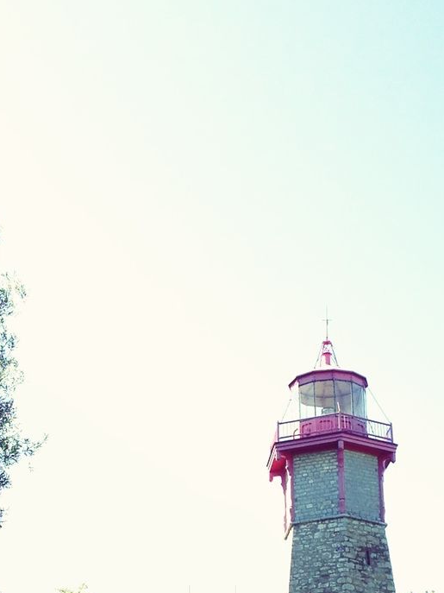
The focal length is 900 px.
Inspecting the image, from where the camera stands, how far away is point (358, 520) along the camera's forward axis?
24.4 meters

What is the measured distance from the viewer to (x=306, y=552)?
24.1 metres

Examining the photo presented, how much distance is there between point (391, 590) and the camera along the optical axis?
23.9m

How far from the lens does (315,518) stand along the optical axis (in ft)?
80.5

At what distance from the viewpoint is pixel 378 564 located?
78.6 ft

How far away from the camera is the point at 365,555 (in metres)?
24.0

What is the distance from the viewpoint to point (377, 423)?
26088mm
